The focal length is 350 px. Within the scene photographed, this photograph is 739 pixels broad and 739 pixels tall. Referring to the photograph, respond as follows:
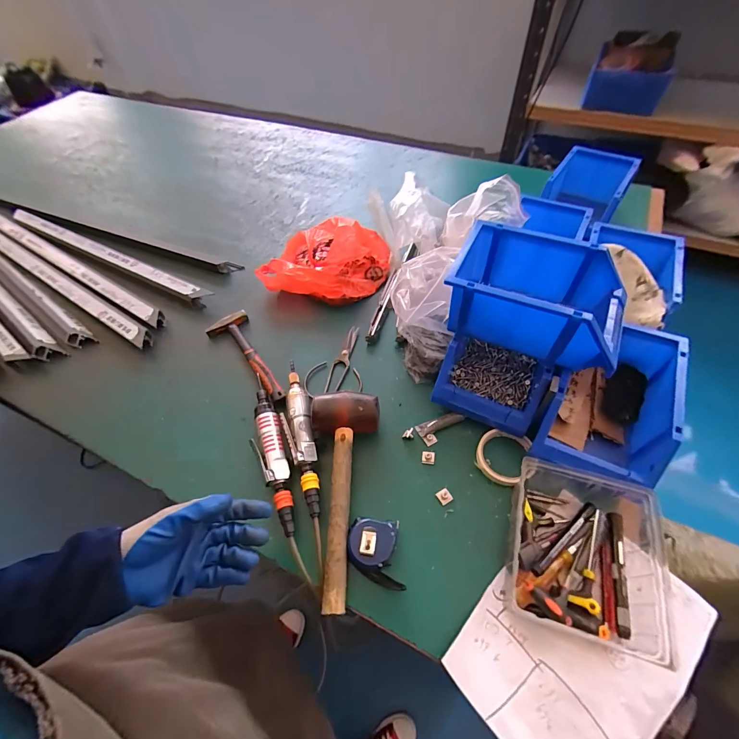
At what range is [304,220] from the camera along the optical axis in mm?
987

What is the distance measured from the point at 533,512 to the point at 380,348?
39.4 cm

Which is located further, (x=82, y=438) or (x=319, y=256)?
(x=319, y=256)

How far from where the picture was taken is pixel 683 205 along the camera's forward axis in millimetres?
1624

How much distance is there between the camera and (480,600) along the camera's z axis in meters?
0.465

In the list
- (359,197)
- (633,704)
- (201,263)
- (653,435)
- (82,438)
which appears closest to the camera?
(633,704)

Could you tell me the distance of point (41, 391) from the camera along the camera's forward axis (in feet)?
2.297

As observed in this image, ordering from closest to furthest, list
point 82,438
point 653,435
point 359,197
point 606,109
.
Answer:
point 653,435
point 82,438
point 359,197
point 606,109

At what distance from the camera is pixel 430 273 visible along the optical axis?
680 mm

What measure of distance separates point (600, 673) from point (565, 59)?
2.216 metres

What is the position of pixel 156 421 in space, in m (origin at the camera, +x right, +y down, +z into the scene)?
(-0.392, 0.096, 0.653)

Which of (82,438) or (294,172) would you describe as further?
(294,172)

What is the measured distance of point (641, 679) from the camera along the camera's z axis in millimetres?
412

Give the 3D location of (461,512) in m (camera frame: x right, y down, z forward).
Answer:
(0.138, 0.215, 0.534)

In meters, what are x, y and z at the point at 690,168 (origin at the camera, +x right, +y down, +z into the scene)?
(1.400, -0.875, 1.547)

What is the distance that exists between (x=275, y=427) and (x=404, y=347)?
296mm

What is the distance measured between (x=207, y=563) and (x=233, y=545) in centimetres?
3.2

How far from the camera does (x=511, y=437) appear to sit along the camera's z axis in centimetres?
58.4

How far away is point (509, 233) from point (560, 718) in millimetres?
623

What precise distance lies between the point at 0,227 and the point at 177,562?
1.181 metres

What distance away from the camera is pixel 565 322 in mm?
455

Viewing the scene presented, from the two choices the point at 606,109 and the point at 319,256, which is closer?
the point at 319,256

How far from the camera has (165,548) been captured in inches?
13.90
